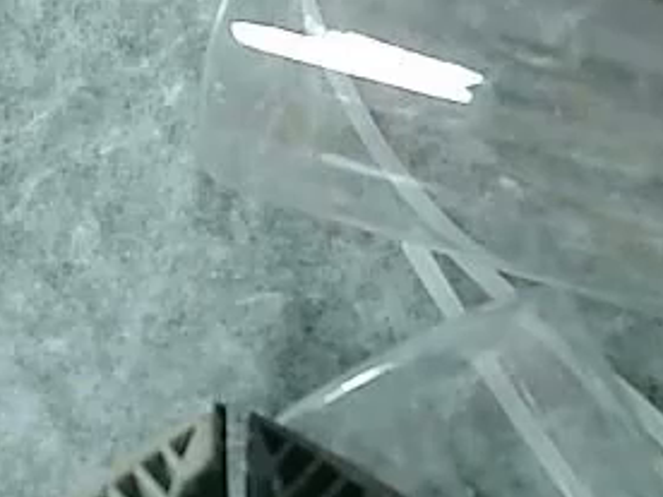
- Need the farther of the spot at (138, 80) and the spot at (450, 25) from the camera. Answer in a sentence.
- The spot at (138, 80) is the farther one.
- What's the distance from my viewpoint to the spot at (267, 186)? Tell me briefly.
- Approximately 167 millimetres.
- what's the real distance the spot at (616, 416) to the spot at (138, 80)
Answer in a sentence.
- They're about 92 millimetres apart.
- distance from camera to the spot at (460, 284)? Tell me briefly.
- About 162 millimetres.
